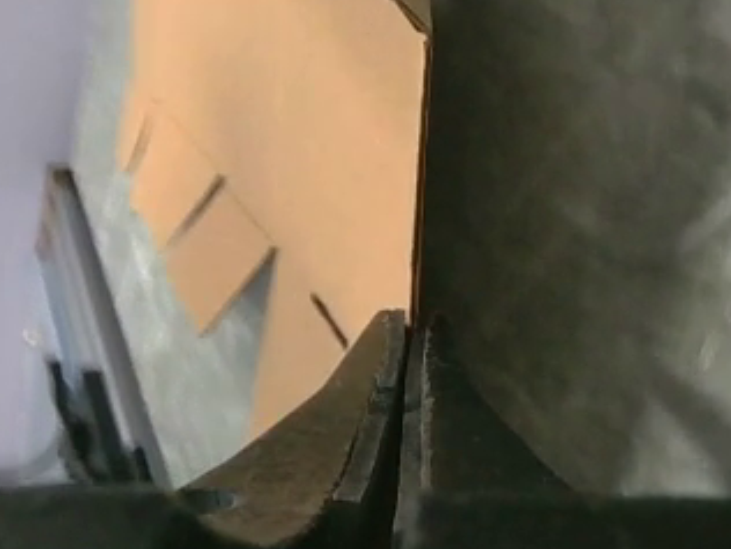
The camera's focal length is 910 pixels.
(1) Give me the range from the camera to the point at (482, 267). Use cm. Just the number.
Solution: 19.7
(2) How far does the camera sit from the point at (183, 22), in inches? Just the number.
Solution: 14.0
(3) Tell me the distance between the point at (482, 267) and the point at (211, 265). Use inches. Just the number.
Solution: 6.4
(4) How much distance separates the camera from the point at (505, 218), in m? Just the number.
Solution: 0.190
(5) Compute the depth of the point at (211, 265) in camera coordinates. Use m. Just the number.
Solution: 0.339
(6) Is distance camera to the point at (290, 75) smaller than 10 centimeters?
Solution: No.
